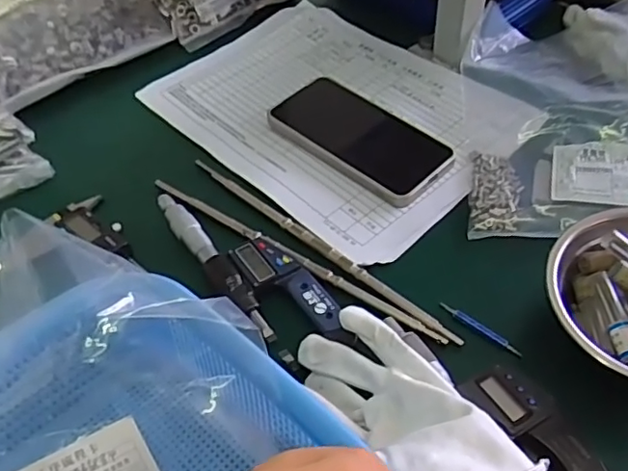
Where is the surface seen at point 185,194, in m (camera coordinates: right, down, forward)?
(-0.098, -0.030, 0.466)

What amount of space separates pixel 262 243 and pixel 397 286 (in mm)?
99

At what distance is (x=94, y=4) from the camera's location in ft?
1.97

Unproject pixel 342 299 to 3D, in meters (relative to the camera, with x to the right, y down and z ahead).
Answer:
(0.020, 0.043, 0.386)

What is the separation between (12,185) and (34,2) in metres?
0.20

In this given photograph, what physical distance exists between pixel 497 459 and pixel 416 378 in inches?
2.95

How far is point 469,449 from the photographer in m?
0.26

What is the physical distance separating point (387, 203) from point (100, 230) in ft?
0.69

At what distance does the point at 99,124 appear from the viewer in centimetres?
53.4

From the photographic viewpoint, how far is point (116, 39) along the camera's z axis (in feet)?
1.94

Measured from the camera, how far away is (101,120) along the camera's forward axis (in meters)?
0.54

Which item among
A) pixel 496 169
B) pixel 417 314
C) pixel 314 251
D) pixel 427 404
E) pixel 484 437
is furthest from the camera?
pixel 496 169

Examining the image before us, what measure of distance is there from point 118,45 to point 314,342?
39.0cm

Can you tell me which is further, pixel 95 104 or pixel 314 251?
pixel 95 104

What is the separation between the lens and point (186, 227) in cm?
42.8

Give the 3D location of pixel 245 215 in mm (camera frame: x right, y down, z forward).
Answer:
(-50, -14, 449)

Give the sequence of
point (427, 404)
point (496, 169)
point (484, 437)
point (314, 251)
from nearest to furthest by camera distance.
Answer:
point (484, 437) → point (427, 404) → point (314, 251) → point (496, 169)

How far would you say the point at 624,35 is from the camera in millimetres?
505

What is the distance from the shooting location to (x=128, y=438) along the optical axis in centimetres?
28.9

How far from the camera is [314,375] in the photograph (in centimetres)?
34.5

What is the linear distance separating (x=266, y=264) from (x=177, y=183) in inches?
5.02

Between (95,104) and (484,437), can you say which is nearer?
(484,437)

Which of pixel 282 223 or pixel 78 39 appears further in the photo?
pixel 78 39
